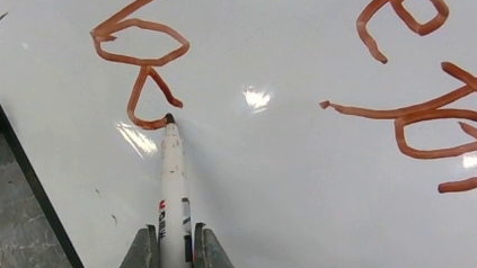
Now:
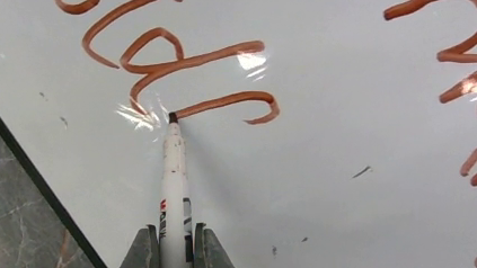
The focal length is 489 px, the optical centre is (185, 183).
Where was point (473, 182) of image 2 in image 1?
out of view
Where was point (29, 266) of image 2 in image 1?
out of view
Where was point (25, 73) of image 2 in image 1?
[90, 179]
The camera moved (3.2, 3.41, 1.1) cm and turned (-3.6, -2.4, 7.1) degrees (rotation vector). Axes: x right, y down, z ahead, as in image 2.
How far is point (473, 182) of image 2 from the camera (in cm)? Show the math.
Same point in image 1: out of view, so can't triangulate
Depth ≈ 16.1 cm
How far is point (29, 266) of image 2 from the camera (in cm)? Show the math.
Same point in image 1: out of view, so can't triangulate
Depth ≈ 24.0 cm
